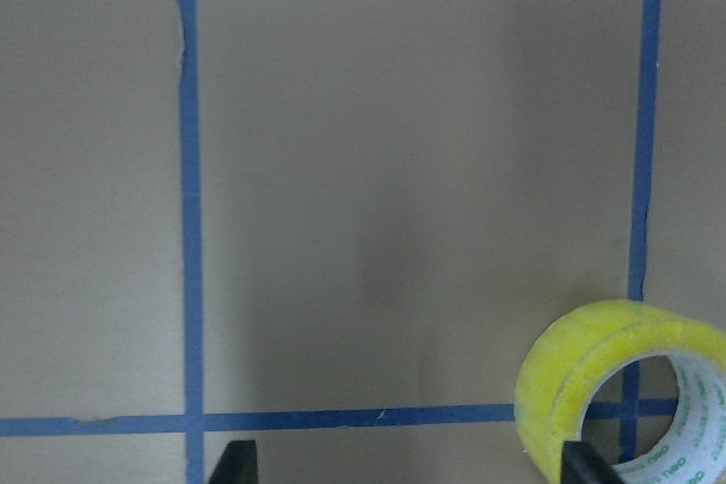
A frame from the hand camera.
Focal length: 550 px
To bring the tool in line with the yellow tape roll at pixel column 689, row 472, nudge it right.
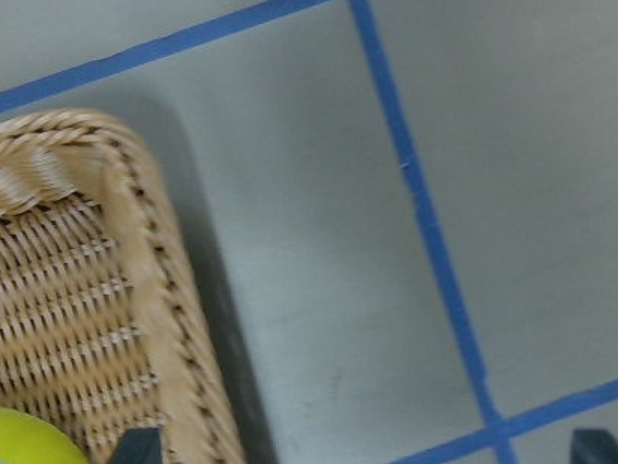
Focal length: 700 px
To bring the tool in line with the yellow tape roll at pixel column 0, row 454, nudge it left.
